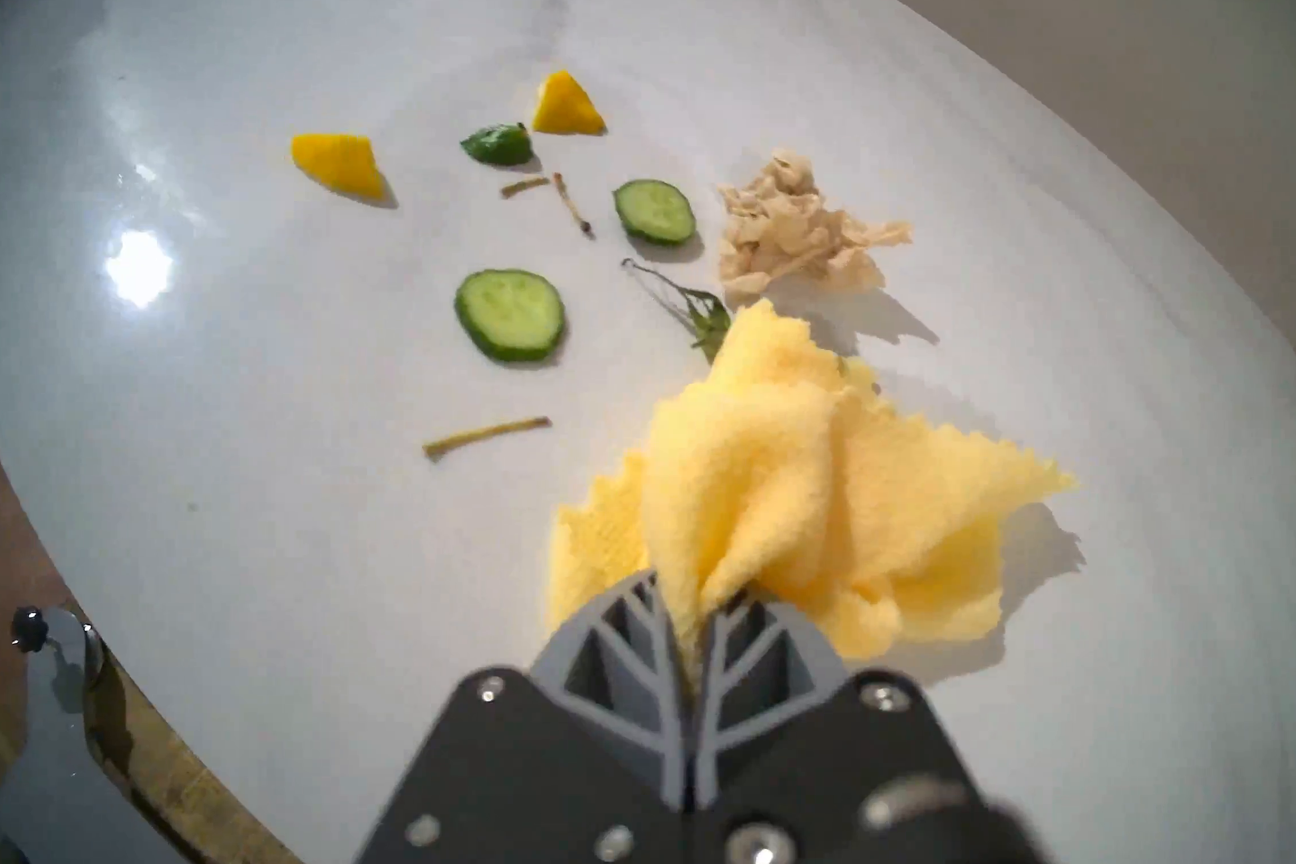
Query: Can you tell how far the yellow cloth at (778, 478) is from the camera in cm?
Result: Approximately 10.0 cm
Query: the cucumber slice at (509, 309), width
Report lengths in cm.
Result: Approximately 2.8 cm
